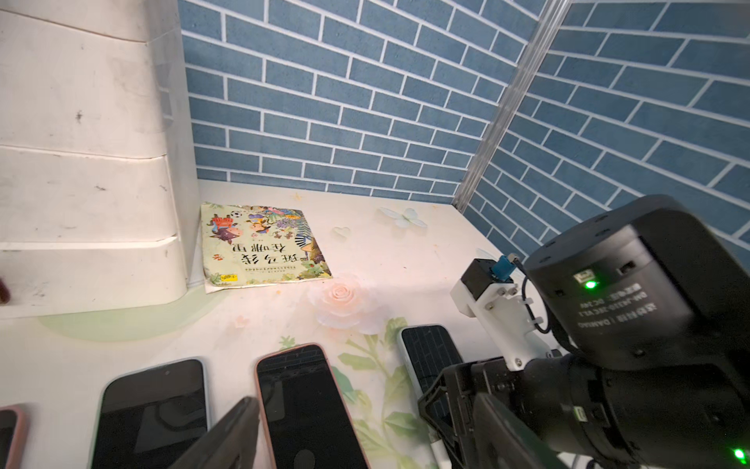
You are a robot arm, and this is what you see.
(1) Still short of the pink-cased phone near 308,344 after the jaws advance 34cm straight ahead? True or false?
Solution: false
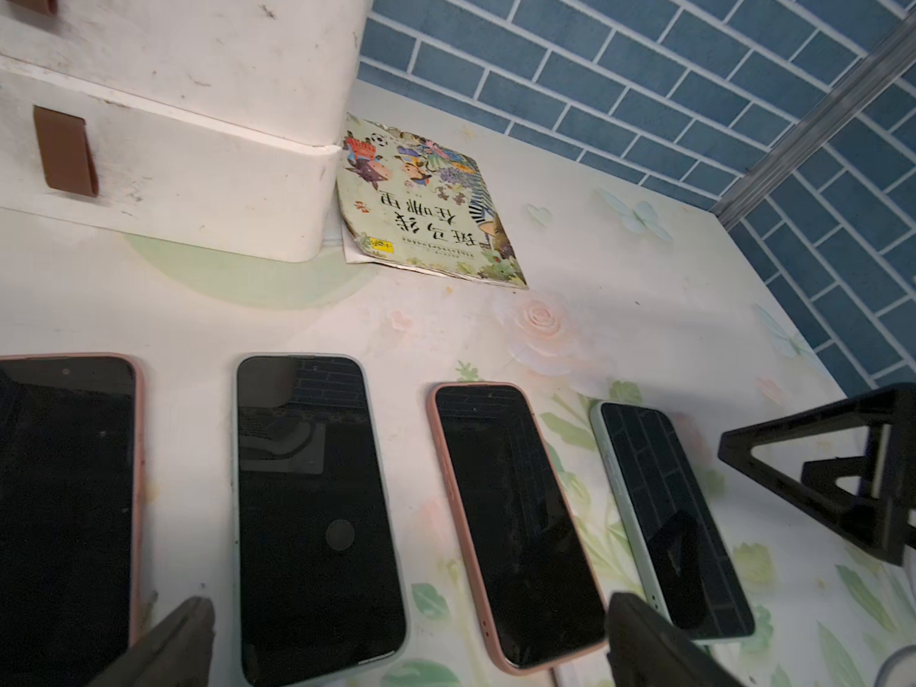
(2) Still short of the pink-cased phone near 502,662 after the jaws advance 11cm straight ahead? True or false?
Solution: false
